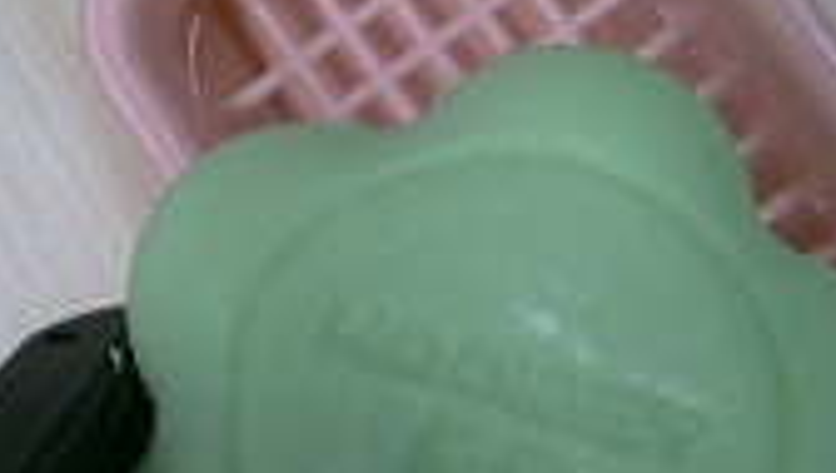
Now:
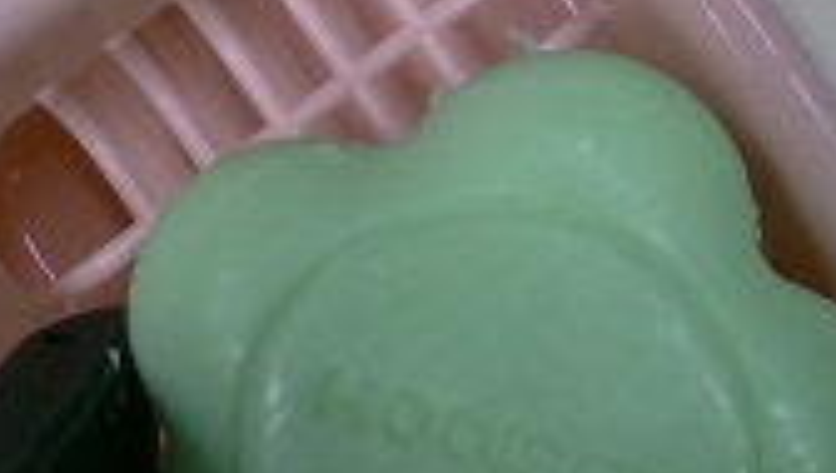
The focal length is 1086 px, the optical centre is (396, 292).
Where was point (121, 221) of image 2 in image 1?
[260, 68]
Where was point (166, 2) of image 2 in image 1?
out of view
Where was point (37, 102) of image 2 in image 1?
out of view
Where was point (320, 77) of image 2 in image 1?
out of view
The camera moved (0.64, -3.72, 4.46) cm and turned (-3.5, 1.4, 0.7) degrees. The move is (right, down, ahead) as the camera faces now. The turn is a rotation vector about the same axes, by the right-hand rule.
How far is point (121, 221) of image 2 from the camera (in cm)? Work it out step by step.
Same point in image 1: (260, 68)
Lens distortion: small
Without the rotation = (260, 68) rotated by (3.5, -1.4, -0.7) degrees = (228, -1)
Parallax in y = -1 - 221 = -222 px
Pixels from centre = -1 - 292 = -293 px
Depth = (focal length * move down - pixels from centre * move ahead) / parallax = (1086 * (-3.72) - (-293) * 4.46) / (-222) = (-4039.92 - (-1306.78)) / (-222) = -2733.14 / (-222) = 12.3 cm
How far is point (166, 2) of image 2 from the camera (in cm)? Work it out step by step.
Same point in image 1: out of view, so can't triangulate
Estimated depth: about 10.9 cm
